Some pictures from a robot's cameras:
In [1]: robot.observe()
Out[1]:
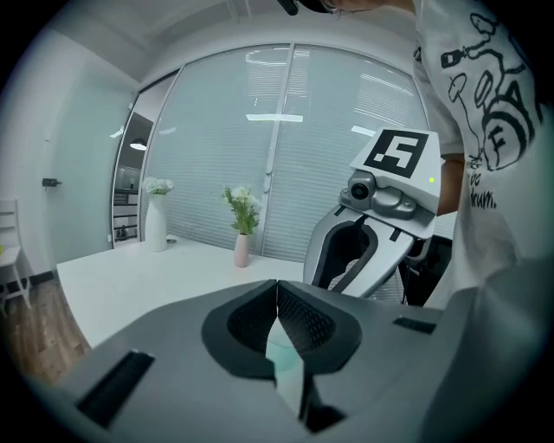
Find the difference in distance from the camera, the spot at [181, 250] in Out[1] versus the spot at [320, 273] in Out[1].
39.1 cm
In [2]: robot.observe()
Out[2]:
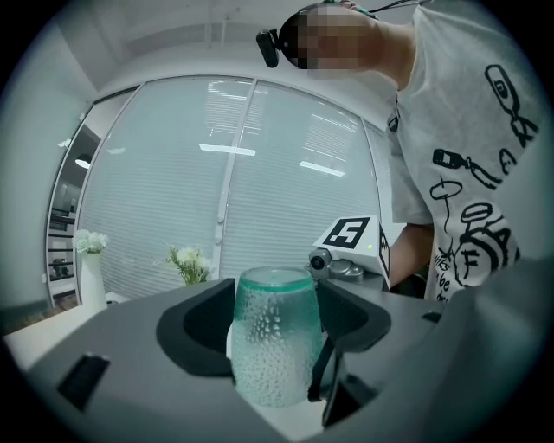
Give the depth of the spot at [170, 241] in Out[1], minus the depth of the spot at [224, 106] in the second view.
-12.8 cm
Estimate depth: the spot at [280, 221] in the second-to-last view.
67.4 cm
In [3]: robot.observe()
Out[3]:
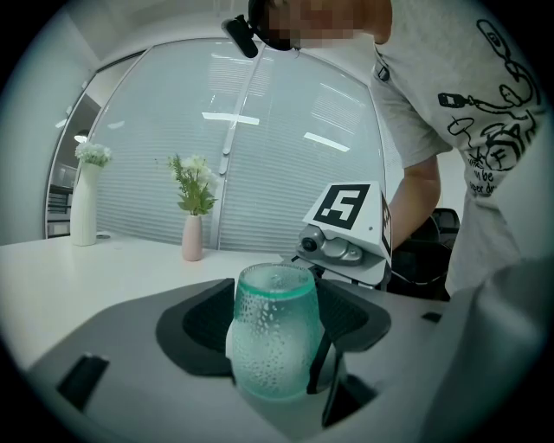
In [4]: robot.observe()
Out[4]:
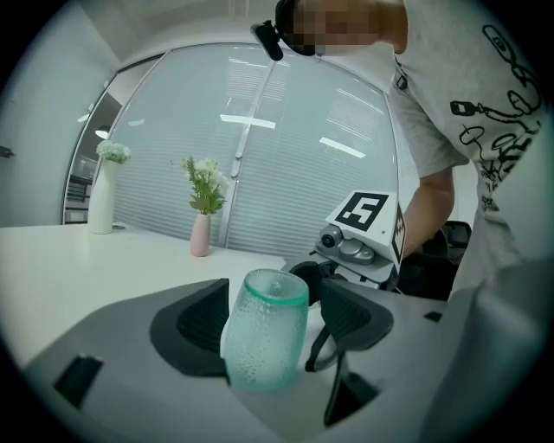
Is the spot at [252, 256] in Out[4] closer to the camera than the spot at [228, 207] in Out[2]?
yes
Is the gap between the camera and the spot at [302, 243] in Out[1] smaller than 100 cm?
yes
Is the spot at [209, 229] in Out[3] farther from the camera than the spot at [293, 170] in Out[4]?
no
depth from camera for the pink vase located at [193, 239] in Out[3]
32.0 cm
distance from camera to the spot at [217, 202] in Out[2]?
59.3 cm
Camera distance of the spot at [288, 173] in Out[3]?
62.3 cm
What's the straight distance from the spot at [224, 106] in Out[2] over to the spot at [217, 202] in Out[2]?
68.3 cm
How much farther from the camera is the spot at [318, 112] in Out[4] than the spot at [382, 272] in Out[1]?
58.4 cm
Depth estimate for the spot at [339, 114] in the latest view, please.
68.7 cm
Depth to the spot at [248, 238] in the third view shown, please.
57.5 cm
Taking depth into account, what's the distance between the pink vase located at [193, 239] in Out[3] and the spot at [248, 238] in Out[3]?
27.6 cm
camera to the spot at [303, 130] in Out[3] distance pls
64.5 cm
